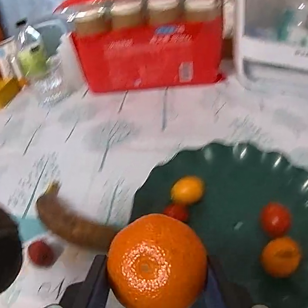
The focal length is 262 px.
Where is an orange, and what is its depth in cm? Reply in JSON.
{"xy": [157, 267], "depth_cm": 9.9}
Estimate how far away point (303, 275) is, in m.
0.224
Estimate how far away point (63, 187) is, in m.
0.363
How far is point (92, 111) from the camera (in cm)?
48.8
